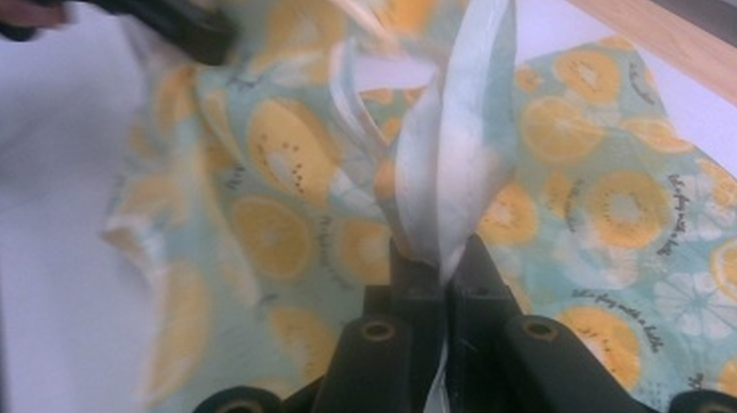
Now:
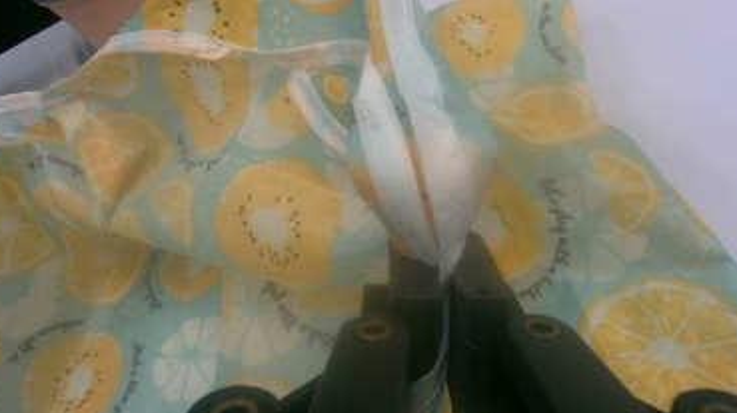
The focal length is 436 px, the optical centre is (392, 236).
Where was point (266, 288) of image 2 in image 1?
hidden
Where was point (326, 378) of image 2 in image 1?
on the gripper
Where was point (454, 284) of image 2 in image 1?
on the gripper
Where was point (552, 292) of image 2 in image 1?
hidden
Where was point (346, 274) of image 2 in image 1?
hidden
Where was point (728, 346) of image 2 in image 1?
out of view
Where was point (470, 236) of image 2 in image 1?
on the gripper
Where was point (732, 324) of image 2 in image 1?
out of view
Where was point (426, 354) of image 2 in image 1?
on the gripper
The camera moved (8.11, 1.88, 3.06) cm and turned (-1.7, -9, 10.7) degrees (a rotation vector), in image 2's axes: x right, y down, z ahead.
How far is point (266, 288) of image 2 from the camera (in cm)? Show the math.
Match in image 1: hidden, so can't triangulate
Estimated depth ≈ 17.5 cm
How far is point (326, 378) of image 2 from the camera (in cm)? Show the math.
Match in image 1: it moves with the camera, so can't triangulate
Estimated depth ≈ 6.2 cm
